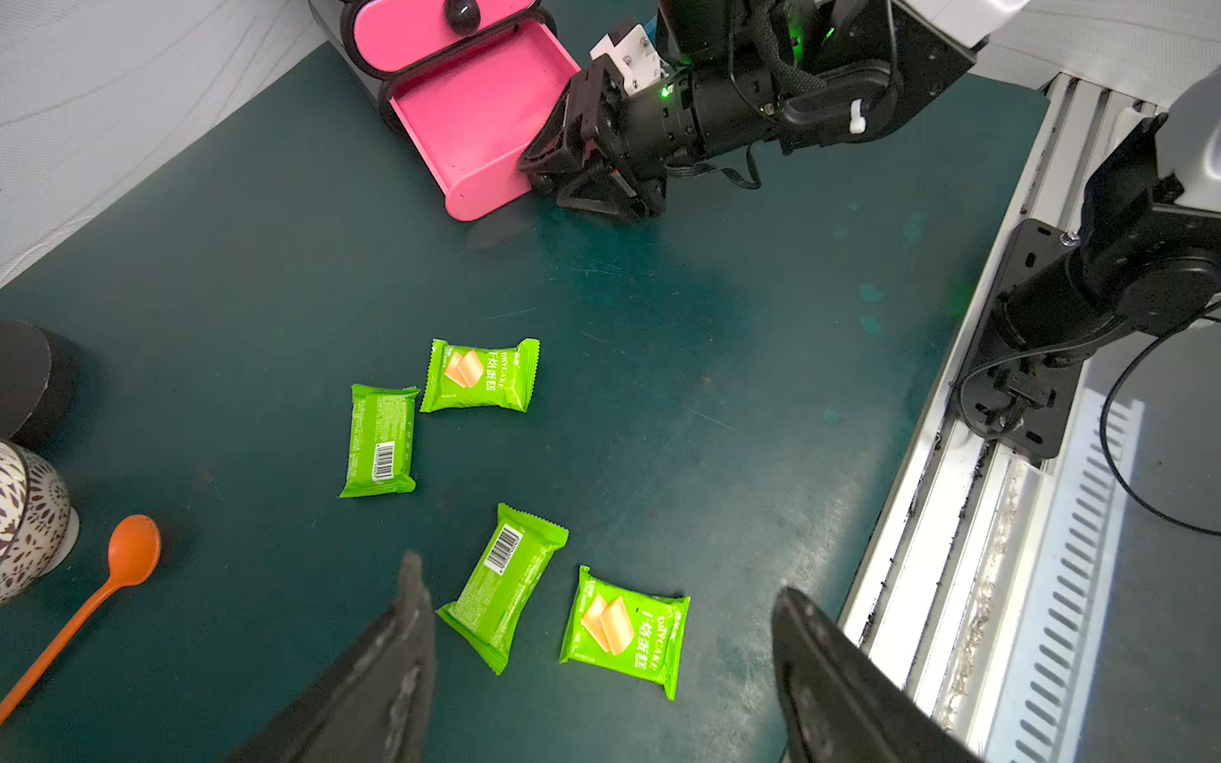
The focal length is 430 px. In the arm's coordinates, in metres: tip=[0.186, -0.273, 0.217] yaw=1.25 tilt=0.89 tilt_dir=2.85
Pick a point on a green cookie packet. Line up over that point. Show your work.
Green cookie packet: at (485, 613)
Where the gripper would land: (613, 586)
Gap right in the image ≈ -0.080 m
Gap up in the image ≈ -0.014 m
Image right, in the arm's axes = (cos(yaw), sin(yaw)) = (cos(1.25), sin(1.25)) = (0.315, 0.949)
Image up, in the arm's axes = (-sin(yaw), cos(yaw)) = (-0.949, 0.315)
Move = gap right · image right + gap up · image up = -0.080 · (0.315, 0.949) + (-0.014) · (-0.949, 0.315) = (-0.012, -0.080) m
Target = tip + move = (0.186, -0.273) + (-0.012, -0.080) = (0.174, -0.353) m
Distance to move = √((-0.012)² + (-0.080)²) = 0.081 m
Already lined up (within 0.02 m)? 0.081 ≥ 0.02, so no
